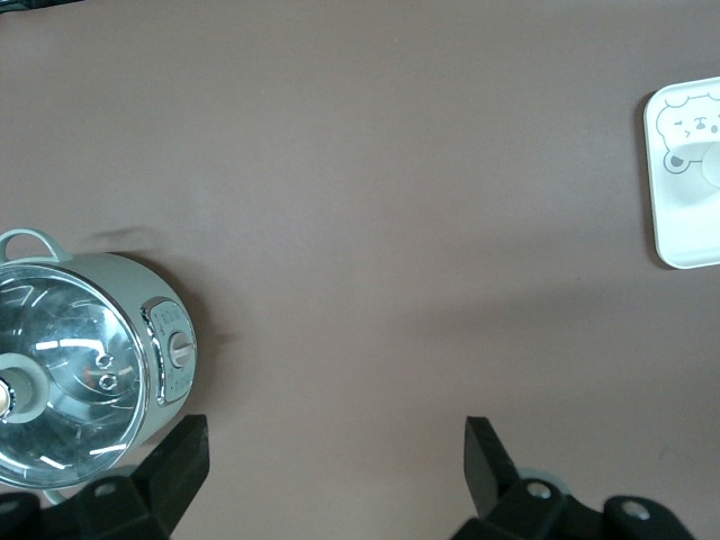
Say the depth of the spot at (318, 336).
Close to 571 millimetres.

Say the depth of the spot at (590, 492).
Close to 576 millimetres.

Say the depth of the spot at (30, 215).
Close to 572 millimetres.

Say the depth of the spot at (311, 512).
Close to 595 millimetres.

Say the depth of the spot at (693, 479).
Close to 568 millimetres.

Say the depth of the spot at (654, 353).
Close to 555 millimetres.

